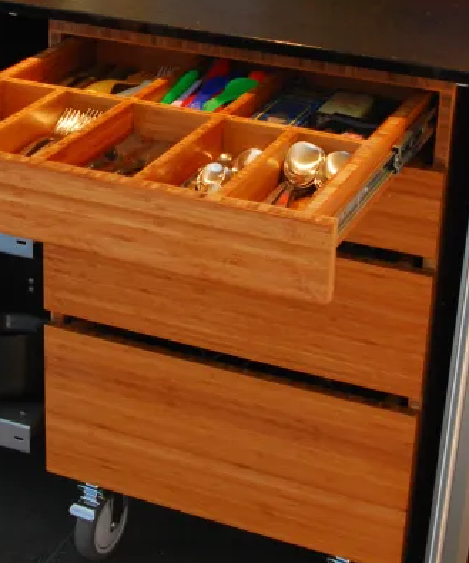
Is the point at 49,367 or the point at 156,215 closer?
the point at 156,215

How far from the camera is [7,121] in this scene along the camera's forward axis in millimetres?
1650

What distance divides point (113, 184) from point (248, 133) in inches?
10.8

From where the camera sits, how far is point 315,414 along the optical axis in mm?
1951

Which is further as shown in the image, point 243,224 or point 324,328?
point 324,328

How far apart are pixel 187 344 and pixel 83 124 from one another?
1.46 ft

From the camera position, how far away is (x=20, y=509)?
2.43 meters

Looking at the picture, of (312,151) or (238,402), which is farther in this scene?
(238,402)

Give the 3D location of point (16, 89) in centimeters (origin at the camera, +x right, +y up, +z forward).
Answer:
(-29, 26, 178)

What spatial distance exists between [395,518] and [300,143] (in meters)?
0.65

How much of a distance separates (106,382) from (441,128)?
675 mm

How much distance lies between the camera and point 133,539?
2352 millimetres

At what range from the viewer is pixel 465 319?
5.95ft

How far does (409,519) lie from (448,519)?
0.25ft

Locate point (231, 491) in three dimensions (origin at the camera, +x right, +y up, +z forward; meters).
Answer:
(0.00, -0.33, 2.07)

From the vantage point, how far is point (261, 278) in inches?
56.6

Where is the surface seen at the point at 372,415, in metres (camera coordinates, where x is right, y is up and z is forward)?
(0.20, -0.19, 1.91)

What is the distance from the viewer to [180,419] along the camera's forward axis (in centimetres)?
205

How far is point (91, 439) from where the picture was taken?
2147mm

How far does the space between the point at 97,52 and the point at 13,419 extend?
0.64m

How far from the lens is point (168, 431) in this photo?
6.79ft
